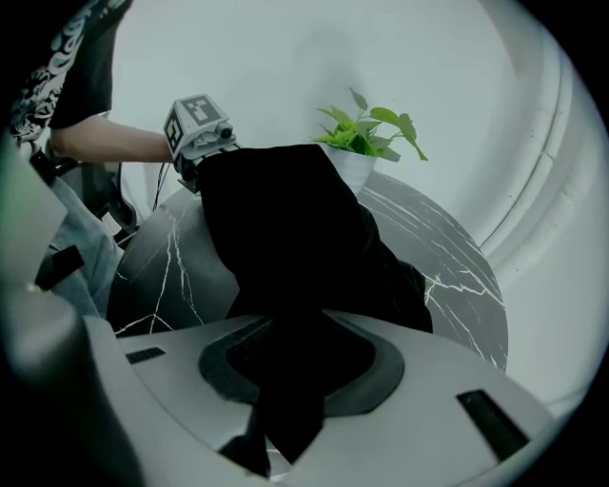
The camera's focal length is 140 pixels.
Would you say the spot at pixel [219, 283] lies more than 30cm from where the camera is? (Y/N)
N

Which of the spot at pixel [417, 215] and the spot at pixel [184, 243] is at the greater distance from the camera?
spot at pixel [417, 215]

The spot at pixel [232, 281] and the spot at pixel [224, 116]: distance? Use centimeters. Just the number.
24.9

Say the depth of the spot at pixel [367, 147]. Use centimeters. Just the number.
22.1

